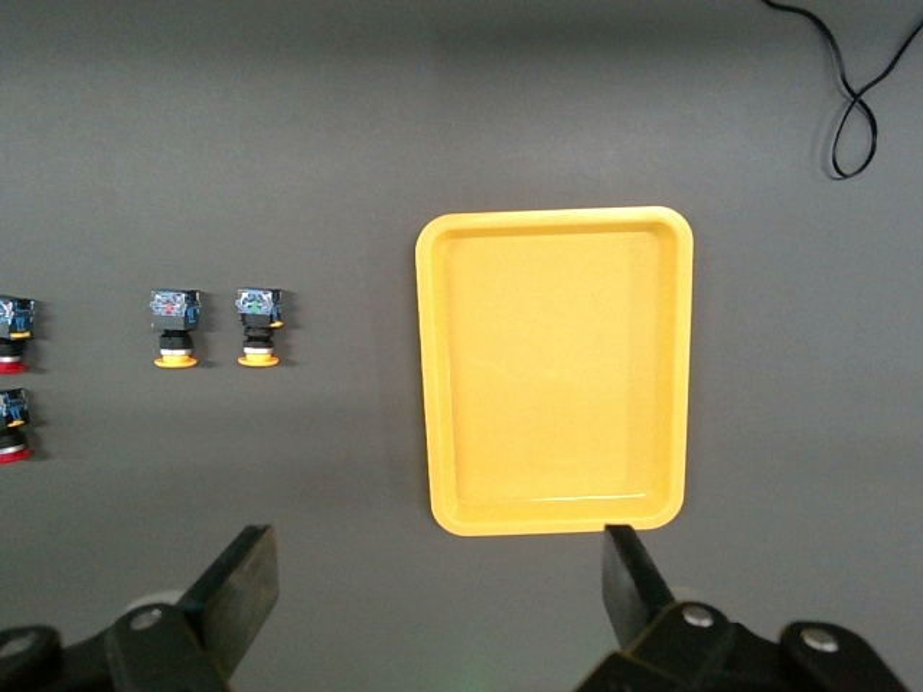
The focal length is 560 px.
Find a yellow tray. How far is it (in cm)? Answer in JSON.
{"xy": [555, 313], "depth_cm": 57.3}
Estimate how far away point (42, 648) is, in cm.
9.6
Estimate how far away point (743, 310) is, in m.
0.571
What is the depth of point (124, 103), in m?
0.543
